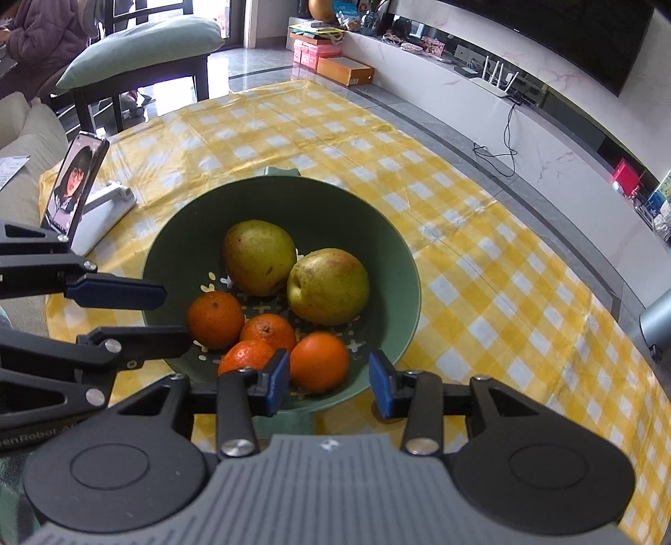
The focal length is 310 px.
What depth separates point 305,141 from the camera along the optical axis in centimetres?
45.0

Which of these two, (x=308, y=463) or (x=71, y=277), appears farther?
(x=71, y=277)

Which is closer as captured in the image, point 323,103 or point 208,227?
point 208,227

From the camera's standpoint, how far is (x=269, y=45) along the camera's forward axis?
213.6 centimetres

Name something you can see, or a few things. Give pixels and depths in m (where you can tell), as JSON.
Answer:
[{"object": "cushioned chair", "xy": [139, 45], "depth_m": 0.519}, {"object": "seated person", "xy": [29, 29]}, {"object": "green bowl", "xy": [377, 260], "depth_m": 0.264}, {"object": "white stand", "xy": [102, 218], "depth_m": 0.309}, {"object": "orange", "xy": [319, 361], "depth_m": 0.211}]

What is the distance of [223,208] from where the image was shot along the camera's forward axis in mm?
258

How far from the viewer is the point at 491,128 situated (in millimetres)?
1328

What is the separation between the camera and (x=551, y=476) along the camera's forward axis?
39 millimetres

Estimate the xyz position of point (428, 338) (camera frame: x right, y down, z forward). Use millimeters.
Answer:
(94, 54, 290)

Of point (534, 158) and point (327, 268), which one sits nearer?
point (327, 268)

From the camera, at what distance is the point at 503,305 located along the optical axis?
1.075 feet

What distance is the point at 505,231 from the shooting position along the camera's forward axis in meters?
0.404

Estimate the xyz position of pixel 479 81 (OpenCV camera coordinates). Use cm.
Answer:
(79.6, -107.6, 129.3)

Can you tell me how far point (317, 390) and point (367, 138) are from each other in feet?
1.384

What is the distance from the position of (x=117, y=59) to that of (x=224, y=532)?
0.936 m

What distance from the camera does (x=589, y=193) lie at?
108.4 cm

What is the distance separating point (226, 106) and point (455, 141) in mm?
1314

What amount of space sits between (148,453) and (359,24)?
2334 mm
